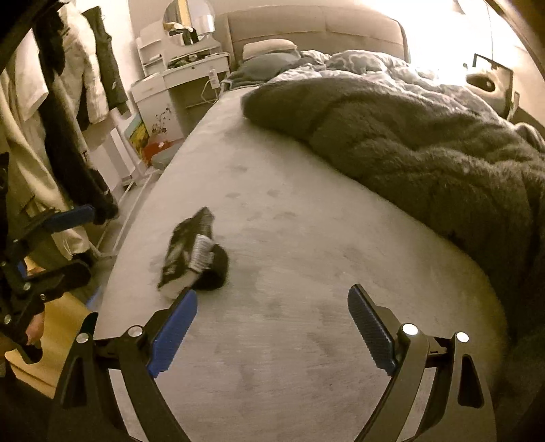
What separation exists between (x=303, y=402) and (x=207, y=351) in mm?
77

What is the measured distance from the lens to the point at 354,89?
216mm

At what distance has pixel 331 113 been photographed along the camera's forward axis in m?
0.232

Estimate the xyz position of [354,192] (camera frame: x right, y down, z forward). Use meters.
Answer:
(0.092, -0.041, 0.221)

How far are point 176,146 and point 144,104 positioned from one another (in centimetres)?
50.1

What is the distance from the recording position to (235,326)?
14.3 centimetres

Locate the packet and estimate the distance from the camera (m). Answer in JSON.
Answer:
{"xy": [188, 255], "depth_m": 0.138}

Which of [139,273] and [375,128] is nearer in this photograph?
[139,273]

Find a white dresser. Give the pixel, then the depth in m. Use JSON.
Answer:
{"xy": [176, 84], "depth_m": 1.125}

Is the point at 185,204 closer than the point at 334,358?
No

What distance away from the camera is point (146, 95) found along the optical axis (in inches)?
43.77

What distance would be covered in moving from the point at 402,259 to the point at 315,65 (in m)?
1.180

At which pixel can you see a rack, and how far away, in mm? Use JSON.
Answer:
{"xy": [130, 152], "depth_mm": 1113}

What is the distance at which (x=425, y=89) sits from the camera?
0.660 meters

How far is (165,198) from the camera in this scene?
0.280 m

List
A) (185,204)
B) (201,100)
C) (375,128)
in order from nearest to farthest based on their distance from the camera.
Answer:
1. (375,128)
2. (185,204)
3. (201,100)

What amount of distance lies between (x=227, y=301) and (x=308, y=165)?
0.203m

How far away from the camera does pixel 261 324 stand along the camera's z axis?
14.2 centimetres

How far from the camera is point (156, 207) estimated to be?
270 millimetres

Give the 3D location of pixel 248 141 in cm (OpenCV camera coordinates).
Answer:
(-4.3, -15.8, 35.4)
